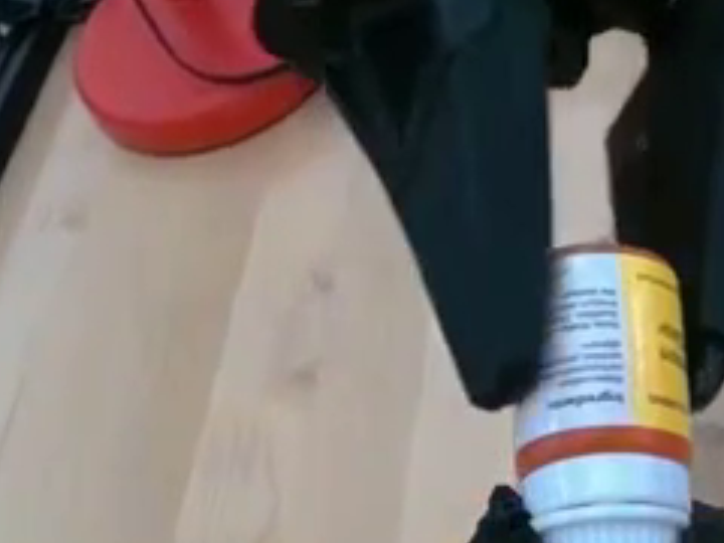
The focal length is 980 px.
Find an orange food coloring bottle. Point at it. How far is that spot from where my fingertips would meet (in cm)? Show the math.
Where the fingertips would meet: pixel (593, 537), depth: about 11.0 cm
Orange food coloring bottle: pixel (607, 372), depth: about 10.0 cm
Forward = object depth - fingertip depth = 10.0 - 11.0 = -1.0 cm
Right of the fingertips: about 0.1 cm
Down from the fingertips: about -1.8 cm
Total distance = sqrt(forward^2 + right^2 + down^2) = sqrt((-1.0)^2 + 0.1^2 + (-1.8)^2) = 2.1 cm
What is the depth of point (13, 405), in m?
0.431
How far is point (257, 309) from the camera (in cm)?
43.2
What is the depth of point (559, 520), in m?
0.096
